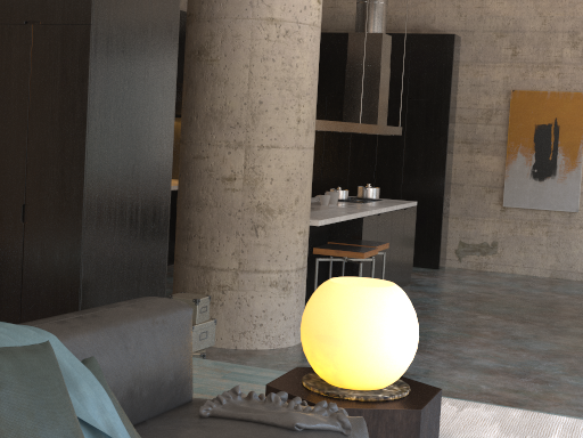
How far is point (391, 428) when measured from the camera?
374 cm

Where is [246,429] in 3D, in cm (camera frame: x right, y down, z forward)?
(-13, 59, 283)

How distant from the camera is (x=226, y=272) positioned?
769cm

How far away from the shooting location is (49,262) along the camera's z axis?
531 centimetres

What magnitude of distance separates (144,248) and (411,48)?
8.00 metres

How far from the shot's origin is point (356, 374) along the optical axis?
3829mm

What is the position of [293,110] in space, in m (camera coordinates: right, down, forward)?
(0.01, -0.83, 7.71)

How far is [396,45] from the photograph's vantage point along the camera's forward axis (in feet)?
43.3

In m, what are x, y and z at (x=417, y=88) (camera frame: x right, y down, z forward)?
(1.62, -1.69, 13.14)

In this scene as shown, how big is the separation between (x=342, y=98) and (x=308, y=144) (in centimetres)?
571

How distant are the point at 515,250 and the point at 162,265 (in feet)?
26.3

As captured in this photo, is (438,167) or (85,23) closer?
(85,23)

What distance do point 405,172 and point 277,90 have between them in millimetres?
5870

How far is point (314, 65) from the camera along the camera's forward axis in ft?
25.9

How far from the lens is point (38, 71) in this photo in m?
5.26

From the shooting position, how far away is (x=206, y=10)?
7638 mm

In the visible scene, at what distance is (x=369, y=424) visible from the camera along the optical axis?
3726 mm

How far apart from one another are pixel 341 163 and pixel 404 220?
98.9 inches

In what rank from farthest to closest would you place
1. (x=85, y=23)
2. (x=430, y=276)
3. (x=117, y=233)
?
(x=430, y=276), (x=117, y=233), (x=85, y=23)

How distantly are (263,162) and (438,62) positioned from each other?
5989 millimetres

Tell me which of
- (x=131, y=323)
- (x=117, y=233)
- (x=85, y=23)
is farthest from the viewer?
(x=117, y=233)

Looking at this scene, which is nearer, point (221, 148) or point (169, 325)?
point (169, 325)

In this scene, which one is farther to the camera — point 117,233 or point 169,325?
point 117,233
